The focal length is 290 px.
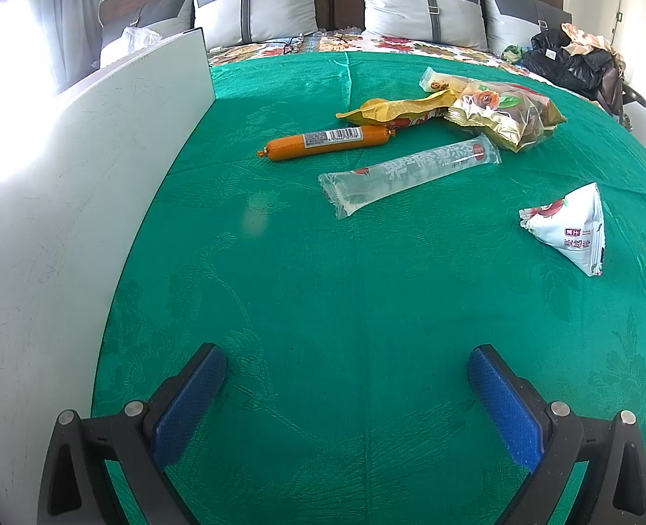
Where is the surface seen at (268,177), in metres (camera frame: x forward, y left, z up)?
(0.184, 0.037, 0.056)

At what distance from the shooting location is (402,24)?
813mm

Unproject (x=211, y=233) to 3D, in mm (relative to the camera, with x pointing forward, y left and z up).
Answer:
(157, 65, 17)

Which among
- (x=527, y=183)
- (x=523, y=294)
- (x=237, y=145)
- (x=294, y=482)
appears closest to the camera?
(x=294, y=482)

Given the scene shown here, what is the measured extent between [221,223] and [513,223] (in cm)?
17.9

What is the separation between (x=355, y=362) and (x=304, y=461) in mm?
45

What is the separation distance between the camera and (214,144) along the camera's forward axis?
22.1cm

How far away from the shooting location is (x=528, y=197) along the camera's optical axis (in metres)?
0.163

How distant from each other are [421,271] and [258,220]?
94 millimetres

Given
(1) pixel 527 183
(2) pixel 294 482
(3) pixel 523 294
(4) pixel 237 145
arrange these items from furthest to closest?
(4) pixel 237 145 → (1) pixel 527 183 → (3) pixel 523 294 → (2) pixel 294 482

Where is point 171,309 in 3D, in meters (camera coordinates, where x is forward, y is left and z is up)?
(0.129, 0.077, -0.024)

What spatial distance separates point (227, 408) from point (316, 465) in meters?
0.042

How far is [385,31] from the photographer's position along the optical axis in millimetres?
849

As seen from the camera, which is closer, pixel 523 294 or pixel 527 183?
pixel 523 294

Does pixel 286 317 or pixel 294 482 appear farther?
pixel 286 317

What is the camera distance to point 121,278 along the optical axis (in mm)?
142

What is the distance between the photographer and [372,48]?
2.297 feet

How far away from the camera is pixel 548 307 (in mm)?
113

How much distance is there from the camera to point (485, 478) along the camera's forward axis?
2.87 inches

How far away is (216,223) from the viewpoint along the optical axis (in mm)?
161

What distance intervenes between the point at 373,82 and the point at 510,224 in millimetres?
254

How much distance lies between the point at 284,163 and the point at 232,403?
0.156 meters

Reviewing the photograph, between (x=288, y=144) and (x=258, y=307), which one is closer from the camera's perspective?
(x=258, y=307)
